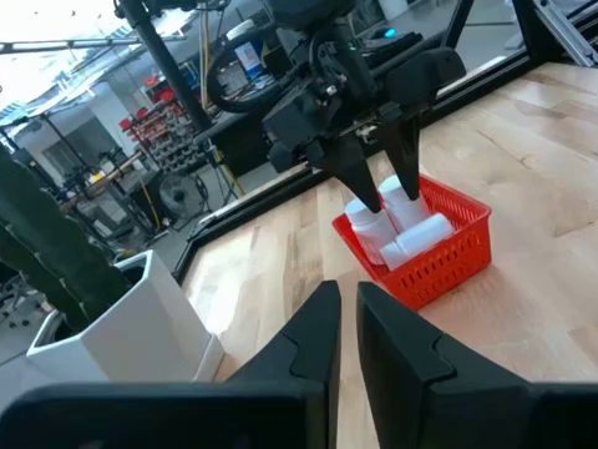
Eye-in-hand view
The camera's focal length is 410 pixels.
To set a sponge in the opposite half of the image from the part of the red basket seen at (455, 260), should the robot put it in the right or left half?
Left

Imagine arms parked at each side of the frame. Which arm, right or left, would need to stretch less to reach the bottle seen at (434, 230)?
Right

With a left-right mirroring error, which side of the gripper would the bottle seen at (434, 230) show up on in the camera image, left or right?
Left

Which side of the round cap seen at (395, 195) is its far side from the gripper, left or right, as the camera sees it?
Right

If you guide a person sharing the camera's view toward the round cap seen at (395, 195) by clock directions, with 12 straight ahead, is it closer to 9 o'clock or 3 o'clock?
3 o'clock

